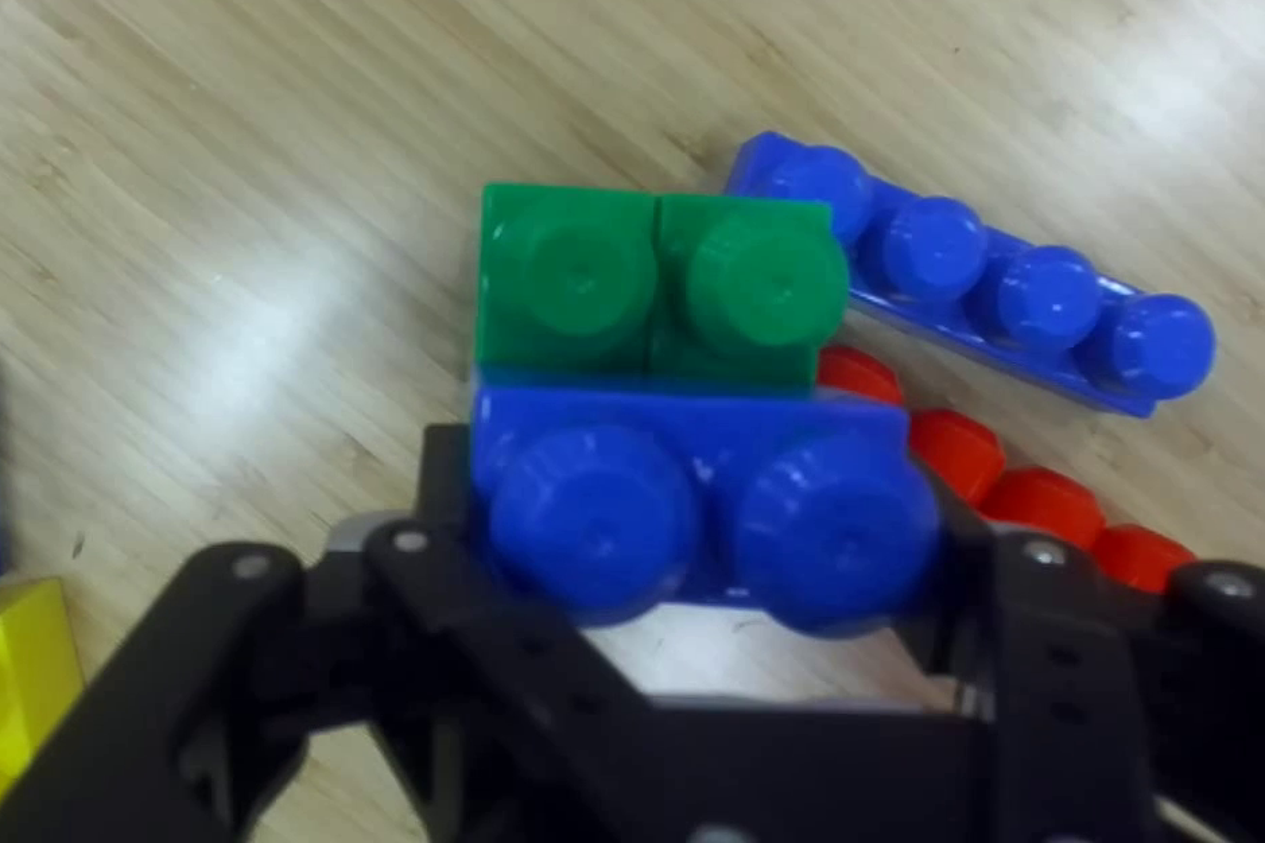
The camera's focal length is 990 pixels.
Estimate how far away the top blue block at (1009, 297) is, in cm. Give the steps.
Real span ≈ 12.9 cm
Edges: (729, 178), (1203, 380)
Apparent span = √((1203 − 729)² + (380 − 178)²) = 515 px
Depth = focal length × real span ÷ apparent span = 990 × 12.9 ÷ 515 = 24.8 cm
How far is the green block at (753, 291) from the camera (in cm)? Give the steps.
Real span ≈ 3.0 cm
Edges: (661, 285), (846, 298)
Apparent span = √((846 − 661)² + (298 − 285)²) = 185 px
Depth = focal length × real span ÷ apparent span = 990 × 3.0 ÷ 185 = 16.1 cm
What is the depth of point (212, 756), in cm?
9.0
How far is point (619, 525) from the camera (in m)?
0.129
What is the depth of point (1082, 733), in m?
0.085
